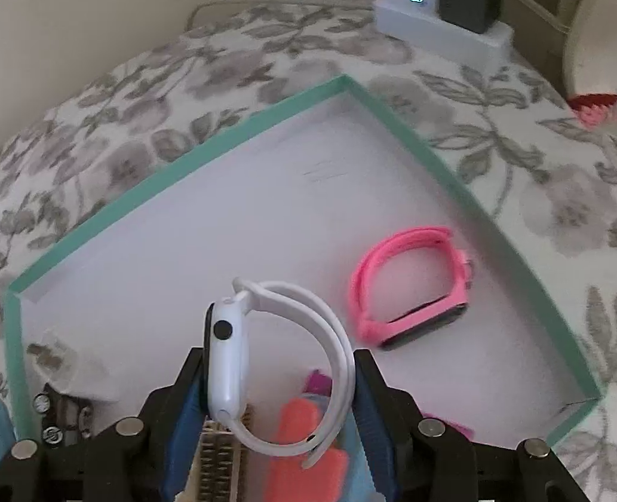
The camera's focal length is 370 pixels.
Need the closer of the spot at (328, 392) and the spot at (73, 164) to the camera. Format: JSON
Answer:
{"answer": "spot at (328, 392)"}
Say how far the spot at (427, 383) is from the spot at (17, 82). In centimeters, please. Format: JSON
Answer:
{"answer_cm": 56.3}
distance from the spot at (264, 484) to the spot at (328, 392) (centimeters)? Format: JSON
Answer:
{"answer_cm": 5.6}
